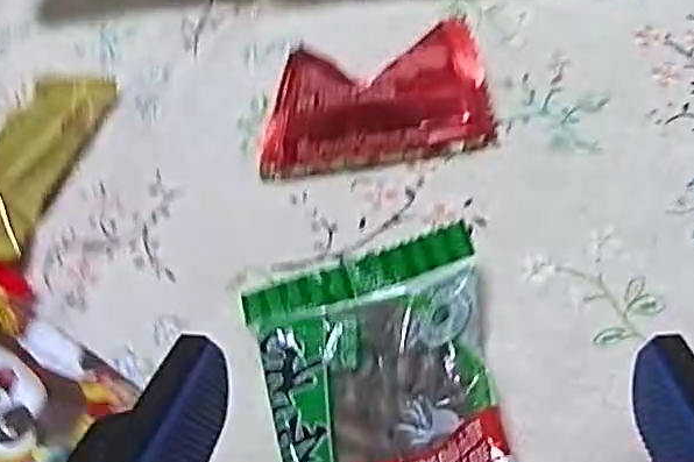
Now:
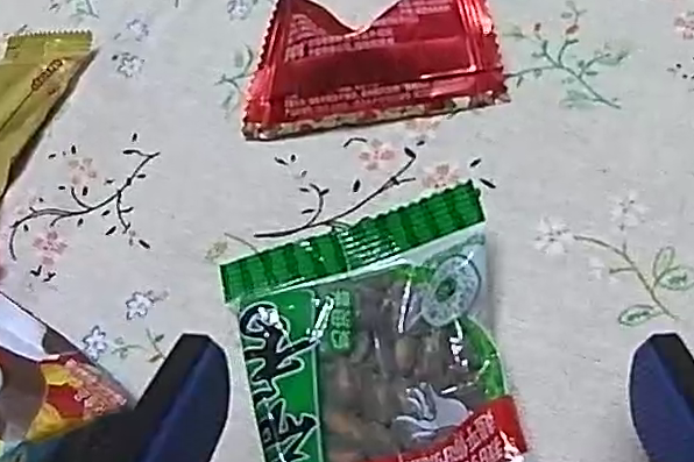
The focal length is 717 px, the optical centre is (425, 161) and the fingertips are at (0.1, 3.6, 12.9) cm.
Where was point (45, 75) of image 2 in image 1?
[73, 116]
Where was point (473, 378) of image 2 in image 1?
[464, 392]
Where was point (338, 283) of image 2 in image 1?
[346, 309]
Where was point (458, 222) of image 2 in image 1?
[451, 256]
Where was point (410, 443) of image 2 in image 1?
[409, 449]
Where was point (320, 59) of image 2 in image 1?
[329, 110]
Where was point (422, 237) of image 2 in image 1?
[419, 269]
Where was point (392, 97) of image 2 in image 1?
[394, 142]
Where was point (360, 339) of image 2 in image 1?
[365, 358]
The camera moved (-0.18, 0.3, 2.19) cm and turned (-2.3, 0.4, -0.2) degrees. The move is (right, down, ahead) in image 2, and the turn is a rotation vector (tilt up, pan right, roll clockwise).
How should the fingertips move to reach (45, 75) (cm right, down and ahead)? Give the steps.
Same point in image 1: (73, 116)
Lens distortion: too large to triangulate
Depth by eye: about 22.0 cm
Right of the camera: about -13.0 cm
Down from the camera: about -3.0 cm
Offset = (right, down, depth) - fingertips = (-13.0, -3.0, 22.0) - (0.1, 3.6, 12.9) = (-13.1, -6.6, 9.1) cm
If I closed now, would that point be between the fingertips? no
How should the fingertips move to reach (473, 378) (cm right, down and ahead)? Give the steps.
Same point in image 1: (464, 392)
Lens distortion: small
With the camera's turn undone = (464, 392) rotated by (2.3, -0.4, 0.2) degrees = (458, 361)
Parallax in y = 361 - 378 = -17 px
Pixels from centre = 361 - 161 = 200 px
Depth = (focal length * move down - pixels from centre * move ahead) / parallax = (717 * 0.3 - 200 * 2.19) / (-17) = (215.1 - 438) / (-17) = -222.9 / (-17) = 13.1 cm
Right of the camera = (x - centre x) * depth / focal length = (473 - 425) * 13.1 / 717 = 0.9 cm
Down from the camera = (y - centre y) * depth / focal length = (378 - 161) * 13.1 / 717 = 4.0 cm
Offset = (right, down, depth) - fingertips = (0.9, 4.0, 13.1) - (0.1, 3.6, 12.9) = (0.8, 0.4, 0.2) cm
If I closed now, would that point be between the fingertips? yes
